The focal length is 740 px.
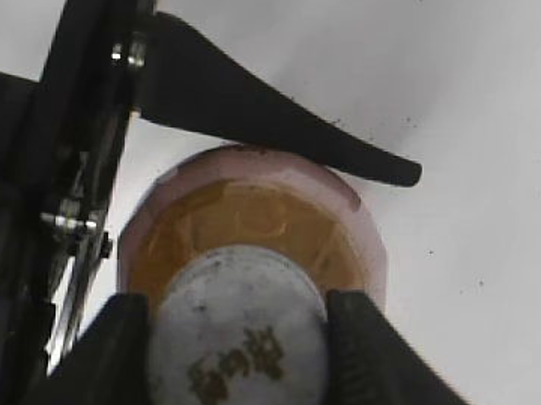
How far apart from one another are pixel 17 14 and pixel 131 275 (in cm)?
20.6

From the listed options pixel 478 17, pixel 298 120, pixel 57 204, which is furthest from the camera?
pixel 478 17

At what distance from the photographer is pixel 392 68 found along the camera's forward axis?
31.8cm

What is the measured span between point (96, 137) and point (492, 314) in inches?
8.85

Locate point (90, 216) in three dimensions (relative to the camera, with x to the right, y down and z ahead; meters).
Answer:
(-0.037, 0.003, 0.150)

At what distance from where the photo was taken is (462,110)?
12.59 inches

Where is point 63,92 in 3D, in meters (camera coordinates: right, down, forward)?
(-0.044, -0.023, 0.155)

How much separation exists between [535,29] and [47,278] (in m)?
0.238

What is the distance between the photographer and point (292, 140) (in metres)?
0.167

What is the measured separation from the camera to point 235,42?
318 mm

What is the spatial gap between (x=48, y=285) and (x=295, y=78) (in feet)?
0.583

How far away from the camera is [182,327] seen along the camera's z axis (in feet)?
0.358

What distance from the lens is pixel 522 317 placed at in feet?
1.084

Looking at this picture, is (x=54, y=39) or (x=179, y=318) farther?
(x=54, y=39)

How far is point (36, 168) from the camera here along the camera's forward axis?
148mm

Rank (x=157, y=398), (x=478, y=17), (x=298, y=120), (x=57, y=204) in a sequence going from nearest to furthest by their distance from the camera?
(x=157, y=398) → (x=57, y=204) → (x=298, y=120) → (x=478, y=17)

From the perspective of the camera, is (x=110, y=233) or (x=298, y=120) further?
(x=110, y=233)

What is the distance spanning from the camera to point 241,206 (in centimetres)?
15.0

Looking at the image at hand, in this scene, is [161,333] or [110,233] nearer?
[161,333]

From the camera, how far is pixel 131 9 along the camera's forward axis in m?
0.170

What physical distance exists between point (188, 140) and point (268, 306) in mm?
221

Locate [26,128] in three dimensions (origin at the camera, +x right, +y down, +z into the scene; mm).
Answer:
(-50, -15, 150)

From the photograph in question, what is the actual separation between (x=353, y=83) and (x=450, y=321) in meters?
0.114
